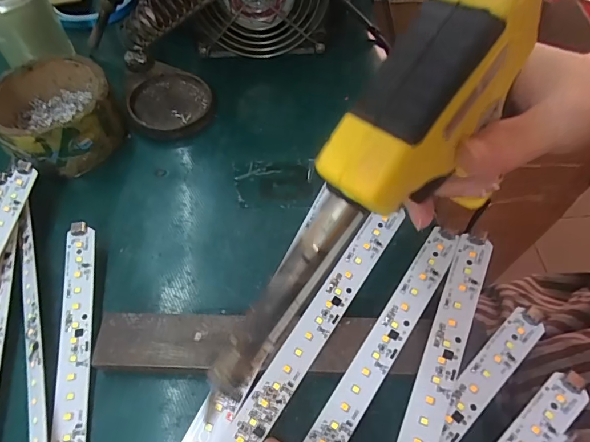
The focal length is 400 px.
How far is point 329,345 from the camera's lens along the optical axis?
0.697ft

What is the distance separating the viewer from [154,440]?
7.86 inches

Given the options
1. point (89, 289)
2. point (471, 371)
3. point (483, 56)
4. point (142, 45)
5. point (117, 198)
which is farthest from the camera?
point (142, 45)

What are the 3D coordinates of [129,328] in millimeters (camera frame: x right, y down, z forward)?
(-92, 60, 217)

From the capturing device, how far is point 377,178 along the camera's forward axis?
0.128m

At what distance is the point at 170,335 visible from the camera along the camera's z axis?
0.705 ft

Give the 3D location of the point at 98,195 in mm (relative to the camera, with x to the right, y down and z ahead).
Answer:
(-141, -18, 285)

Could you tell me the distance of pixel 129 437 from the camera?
0.657ft

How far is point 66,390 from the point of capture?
206mm

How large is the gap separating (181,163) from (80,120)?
7.2 cm

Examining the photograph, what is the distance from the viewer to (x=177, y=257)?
256 millimetres

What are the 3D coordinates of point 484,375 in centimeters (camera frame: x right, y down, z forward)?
(9.6, 7.8, 20.2)

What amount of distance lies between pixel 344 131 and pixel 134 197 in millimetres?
199

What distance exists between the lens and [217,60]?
36.3cm

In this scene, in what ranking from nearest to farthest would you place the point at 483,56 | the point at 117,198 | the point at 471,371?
the point at 483,56 < the point at 471,371 < the point at 117,198

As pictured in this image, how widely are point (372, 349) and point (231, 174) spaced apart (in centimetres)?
16.1

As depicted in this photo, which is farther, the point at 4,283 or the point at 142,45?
the point at 142,45

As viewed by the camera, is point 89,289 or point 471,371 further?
point 89,289

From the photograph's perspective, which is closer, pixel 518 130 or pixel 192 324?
pixel 518 130

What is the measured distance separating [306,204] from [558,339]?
23.8 centimetres

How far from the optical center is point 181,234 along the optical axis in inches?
10.49

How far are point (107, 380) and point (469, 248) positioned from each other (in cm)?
21.2

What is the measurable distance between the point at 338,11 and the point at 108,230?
0.262 metres
